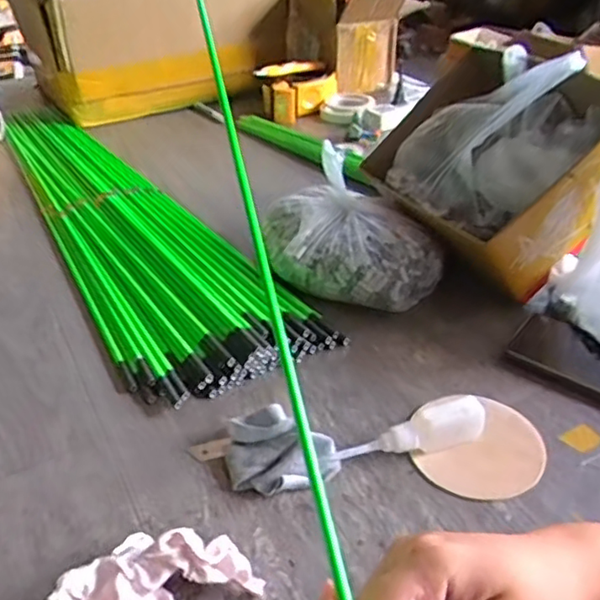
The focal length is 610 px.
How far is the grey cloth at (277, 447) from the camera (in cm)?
48.2
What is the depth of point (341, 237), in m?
0.609
